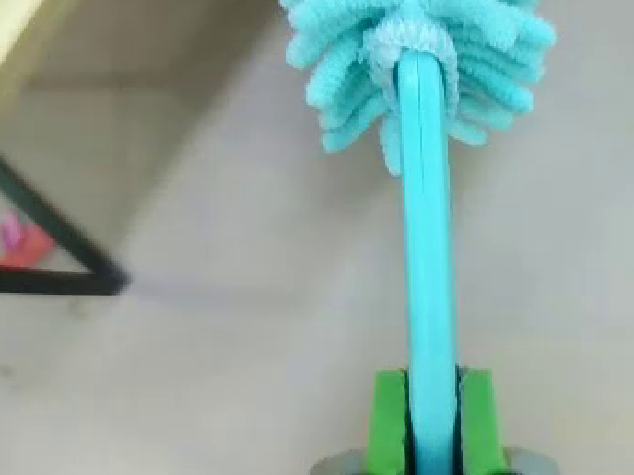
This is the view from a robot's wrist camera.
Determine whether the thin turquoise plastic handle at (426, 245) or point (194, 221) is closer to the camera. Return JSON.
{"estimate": "thin turquoise plastic handle at (426, 245)"}
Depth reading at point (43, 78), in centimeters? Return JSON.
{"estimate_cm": 35.0}
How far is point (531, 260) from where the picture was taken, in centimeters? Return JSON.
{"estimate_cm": 29.0}
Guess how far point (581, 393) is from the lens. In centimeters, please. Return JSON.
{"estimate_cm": 28.1}
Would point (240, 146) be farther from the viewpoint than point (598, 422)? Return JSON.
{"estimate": true}
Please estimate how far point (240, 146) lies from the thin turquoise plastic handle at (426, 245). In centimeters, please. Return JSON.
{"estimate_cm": 20.9}
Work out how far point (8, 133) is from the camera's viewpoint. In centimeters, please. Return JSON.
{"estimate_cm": 35.1}
